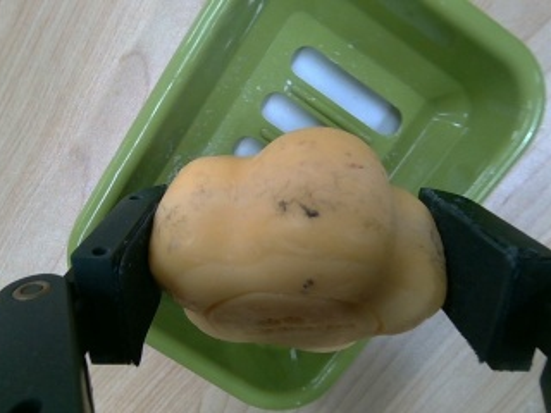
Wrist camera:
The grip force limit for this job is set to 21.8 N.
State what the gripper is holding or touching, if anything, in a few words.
A lumpy yellow-orange object
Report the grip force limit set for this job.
21.8 N
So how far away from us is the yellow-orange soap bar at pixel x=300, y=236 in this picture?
The depth is 0.058 metres.
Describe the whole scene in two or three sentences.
Two black gripper fingers are on either side of a lumpy yellow-orange object with a few dark marks. Behind it is a green tray with rounded corners and slots in its base. The tray rests on a light surface with a wood-grain look.
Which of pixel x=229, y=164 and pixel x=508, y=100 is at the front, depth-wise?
Pixel x=229, y=164.
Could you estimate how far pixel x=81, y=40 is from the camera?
About 0.127 metres from the camera.
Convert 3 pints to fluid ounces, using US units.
48 US fluid ounces
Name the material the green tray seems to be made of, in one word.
Plastic
